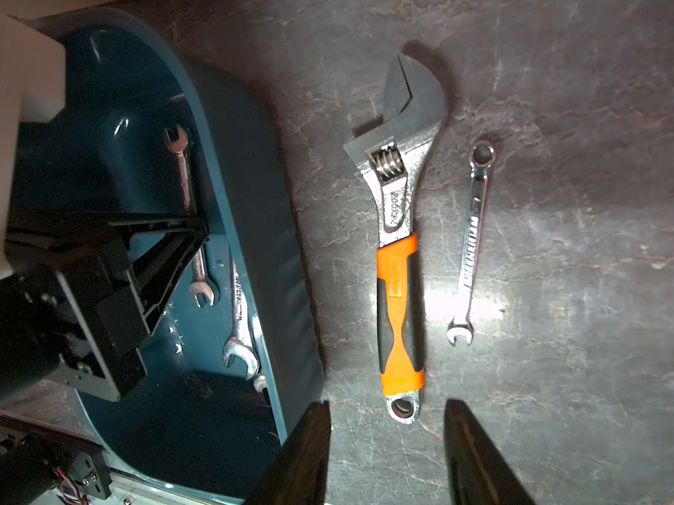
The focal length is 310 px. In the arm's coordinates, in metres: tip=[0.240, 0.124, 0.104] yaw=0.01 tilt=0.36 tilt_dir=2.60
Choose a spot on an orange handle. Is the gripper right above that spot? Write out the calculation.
Orange handle: at (398, 295)
Where the gripper would land: (435, 293)
Offset right in the picture: about -0.018 m
Offset up in the picture: about 0.002 m
Picture right, in the arm's axes = (cos(yaw), sin(yaw)) = (cos(0.01), sin(0.01)) = (1.000, 0.010)
Picture up, in the arm's axes = (-sin(yaw), cos(yaw)) = (-0.010, 1.000)
Move = offset right * picture right + offset up * picture up = -0.018 * (1.000, 0.010) + 0.002 * (-0.010, 1.000) = (-0.018, 0.002) m
Goal = tip + move = (0.240, 0.124) + (-0.018, 0.002) = (0.222, 0.126) m
Length of the move = sqrt((-0.018)^2 + 0.002^2) = 0.018 m
Lined up (within 0.02 m)? 0.018 < 0.02, so yes
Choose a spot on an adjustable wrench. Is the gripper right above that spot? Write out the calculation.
Adjustable wrench: at (389, 152)
Where the gripper would land: (435, 293)
Offset right in the picture: about -0.025 m
Offset up in the picture: about 0.076 m
Picture right, in the arm's axes = (cos(yaw), sin(yaw)) = (cos(0.01), sin(0.01)) = (1.000, 0.010)
Picture up, in the arm's axes = (-sin(yaw), cos(yaw)) = (-0.010, 1.000)
Move = offset right * picture right + offset up * picture up = -0.025 * (1.000, 0.010) + 0.076 * (-0.010, 1.000) = (-0.026, 0.076) m
Goal = tip + move = (0.240, 0.124) + (-0.026, 0.076) = (0.214, 0.200) m
Length of the move = sqrt((-0.026)^2 + 0.076^2) = 0.080 m
Lined up (within 0.02 m)? 0.080 >= 0.02, so no
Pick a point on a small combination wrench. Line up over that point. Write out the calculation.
Small combination wrench: at (238, 347)
Where the gripper would land: (435, 293)
Offset right in the picture: about -0.148 m
Offset up in the picture: about -0.060 m
Picture right, in the arm's axes = (cos(yaw), sin(yaw)) = (cos(0.01), sin(0.01)) = (1.000, 0.010)
Picture up, in the arm's axes = (-sin(yaw), cos(yaw)) = (-0.010, 1.000)
Move = offset right * picture right + offset up * picture up = -0.148 * (1.000, 0.010) + (-0.060) * (-0.010, 1.000) = (-0.147, -0.061) m
Goal = tip + move = (0.240, 0.124) + (-0.147, -0.061) = (0.093, 0.063) m
Length of the move = sqrt((-0.147)^2 + (-0.061)^2) = 0.159 m
Already lined up (within 0.02 m)? 0.159 >= 0.02, so no
